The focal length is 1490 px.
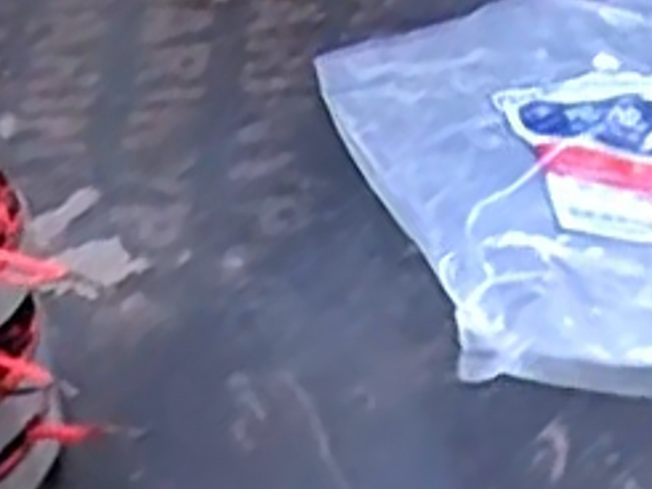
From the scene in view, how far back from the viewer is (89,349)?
534 mm

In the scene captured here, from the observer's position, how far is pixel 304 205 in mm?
580

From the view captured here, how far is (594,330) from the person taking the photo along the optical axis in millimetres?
449

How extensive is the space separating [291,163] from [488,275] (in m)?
0.16

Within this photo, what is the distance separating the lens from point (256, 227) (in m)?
0.58

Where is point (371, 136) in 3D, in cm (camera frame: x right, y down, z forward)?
(1.7, -4.2, 57.7)

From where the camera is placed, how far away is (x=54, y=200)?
595mm

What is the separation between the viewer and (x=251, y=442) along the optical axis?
19.74 inches

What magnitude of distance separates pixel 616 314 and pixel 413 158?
0.12 m

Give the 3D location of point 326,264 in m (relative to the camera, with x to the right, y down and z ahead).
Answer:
(0.000, 0.007, 0.555)

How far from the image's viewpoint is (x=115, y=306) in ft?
1.80

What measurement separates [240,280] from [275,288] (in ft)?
0.05

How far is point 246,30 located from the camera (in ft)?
2.18

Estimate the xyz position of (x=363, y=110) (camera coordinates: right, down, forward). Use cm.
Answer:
(1.5, -5.4, 59.9)

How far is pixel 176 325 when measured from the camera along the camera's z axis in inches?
21.36
